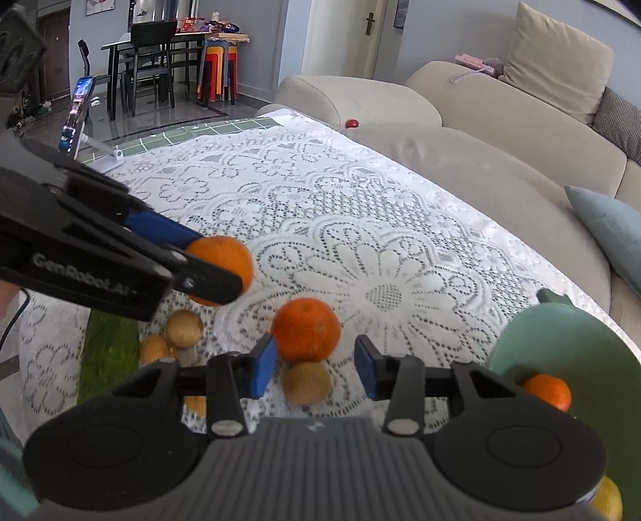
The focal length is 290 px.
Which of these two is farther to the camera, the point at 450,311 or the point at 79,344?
the point at 450,311

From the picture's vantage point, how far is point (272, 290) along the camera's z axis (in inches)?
9.45

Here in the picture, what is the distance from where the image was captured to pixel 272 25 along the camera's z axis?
1771 millimetres

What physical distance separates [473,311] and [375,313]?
10.2cm

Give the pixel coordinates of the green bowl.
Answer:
(577, 345)

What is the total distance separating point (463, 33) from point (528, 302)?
1413 millimetres

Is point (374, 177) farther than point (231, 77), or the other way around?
point (231, 77)

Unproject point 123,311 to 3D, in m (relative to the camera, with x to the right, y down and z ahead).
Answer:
(-0.063, 0.014, 0.084)

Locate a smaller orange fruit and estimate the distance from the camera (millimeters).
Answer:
[548,391], 142 millimeters

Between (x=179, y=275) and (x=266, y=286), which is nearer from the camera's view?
(x=179, y=275)

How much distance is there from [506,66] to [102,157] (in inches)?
54.92

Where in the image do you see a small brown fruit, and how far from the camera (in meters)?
(307,382), 0.163 meters

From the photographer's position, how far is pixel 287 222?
31.4 centimetres

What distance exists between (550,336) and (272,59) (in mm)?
2534

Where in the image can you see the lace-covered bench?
[361,225]

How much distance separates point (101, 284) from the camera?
7.5 centimetres

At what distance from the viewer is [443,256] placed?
31.0cm

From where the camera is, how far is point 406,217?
1.187 ft

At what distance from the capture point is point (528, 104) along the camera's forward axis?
0.79 metres

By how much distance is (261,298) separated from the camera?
233 millimetres

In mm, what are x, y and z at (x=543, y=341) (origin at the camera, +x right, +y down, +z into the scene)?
(154, 48, 156)
